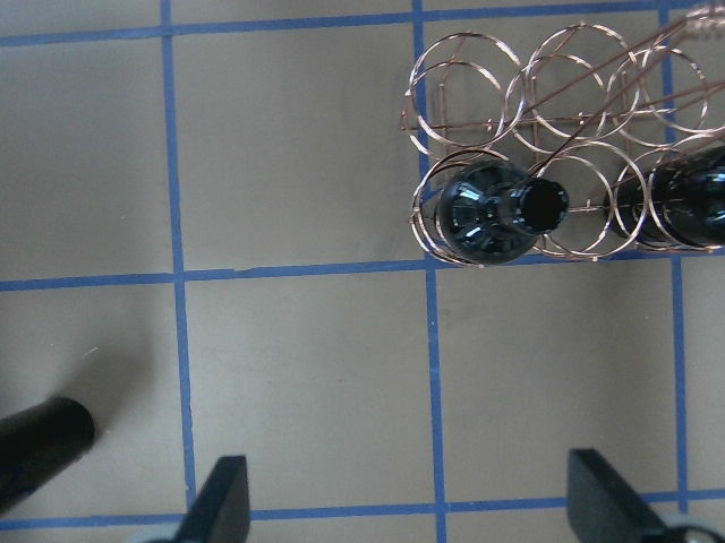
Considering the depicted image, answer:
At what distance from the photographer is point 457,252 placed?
359mm

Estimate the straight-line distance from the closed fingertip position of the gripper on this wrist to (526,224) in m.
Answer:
0.141

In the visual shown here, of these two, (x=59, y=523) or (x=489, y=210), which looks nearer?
(x=489, y=210)

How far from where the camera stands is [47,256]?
0.511 metres

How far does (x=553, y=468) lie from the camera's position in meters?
0.514

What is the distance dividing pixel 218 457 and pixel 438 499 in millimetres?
222

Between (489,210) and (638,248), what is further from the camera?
(638,248)

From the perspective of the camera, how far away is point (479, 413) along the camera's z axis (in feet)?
1.683

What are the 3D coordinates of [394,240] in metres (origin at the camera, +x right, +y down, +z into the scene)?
(0.025, -0.027, 0.508)

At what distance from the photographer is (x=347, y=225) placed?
508mm

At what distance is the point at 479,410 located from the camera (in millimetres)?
513

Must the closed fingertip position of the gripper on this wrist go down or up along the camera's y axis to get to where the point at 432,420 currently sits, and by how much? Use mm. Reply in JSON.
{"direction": "down", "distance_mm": 90}

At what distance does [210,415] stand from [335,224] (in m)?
0.225

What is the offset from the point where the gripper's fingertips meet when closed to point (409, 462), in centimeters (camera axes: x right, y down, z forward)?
(2.9, 13.1, 35.5)

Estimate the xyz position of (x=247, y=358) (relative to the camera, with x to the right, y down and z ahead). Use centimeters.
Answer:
(-11.9, 8.8, 51.3)

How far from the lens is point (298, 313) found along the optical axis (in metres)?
0.511

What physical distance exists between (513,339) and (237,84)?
0.365 meters

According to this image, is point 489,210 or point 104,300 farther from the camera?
point 104,300

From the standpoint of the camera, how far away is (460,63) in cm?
49.4

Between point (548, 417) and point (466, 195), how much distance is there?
286 mm

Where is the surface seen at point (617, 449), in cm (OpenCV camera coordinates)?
(24.4, 17.9, 51.3)

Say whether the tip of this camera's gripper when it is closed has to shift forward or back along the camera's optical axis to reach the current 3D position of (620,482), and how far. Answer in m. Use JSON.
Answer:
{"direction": "back", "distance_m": 0.035}

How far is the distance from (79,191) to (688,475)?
659 millimetres

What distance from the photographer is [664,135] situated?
504mm

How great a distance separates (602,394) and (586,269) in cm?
12.3
